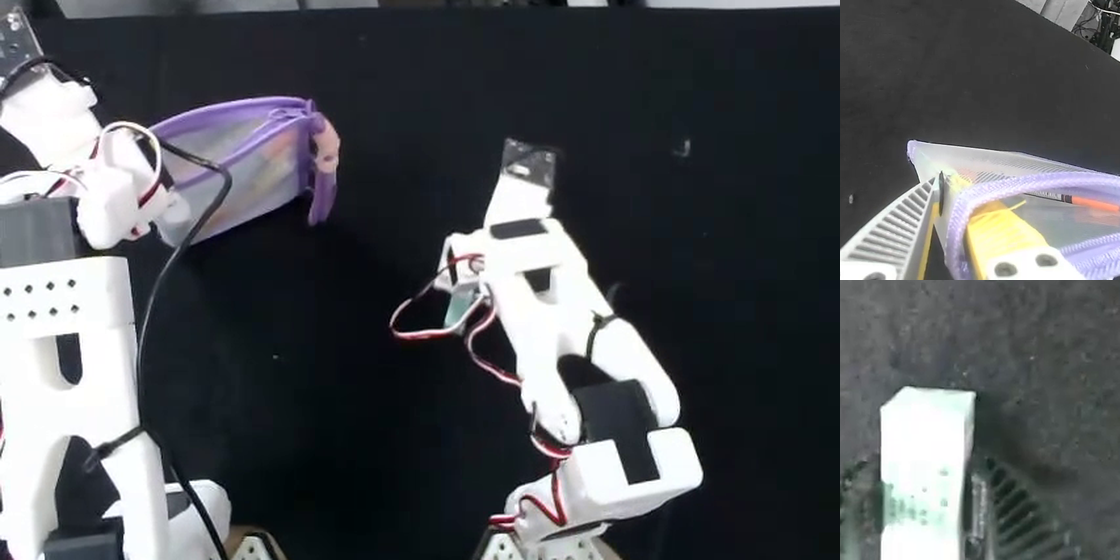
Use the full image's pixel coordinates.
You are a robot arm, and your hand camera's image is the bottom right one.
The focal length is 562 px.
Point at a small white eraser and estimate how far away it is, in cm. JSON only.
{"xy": [924, 525], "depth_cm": 12.3}
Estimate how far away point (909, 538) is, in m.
0.125
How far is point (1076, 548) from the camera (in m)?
0.101
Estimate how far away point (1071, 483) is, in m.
0.127
